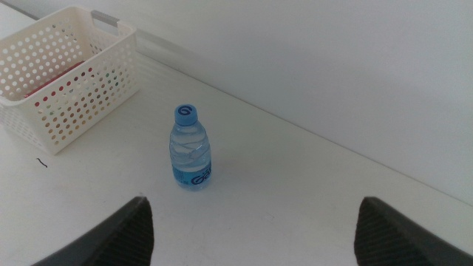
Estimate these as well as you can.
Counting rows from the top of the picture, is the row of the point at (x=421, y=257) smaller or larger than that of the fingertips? Larger.
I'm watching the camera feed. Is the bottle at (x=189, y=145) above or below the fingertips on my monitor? Above.
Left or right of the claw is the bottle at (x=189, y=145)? Left!
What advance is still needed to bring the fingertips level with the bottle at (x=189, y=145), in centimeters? About 35.1 centimeters.
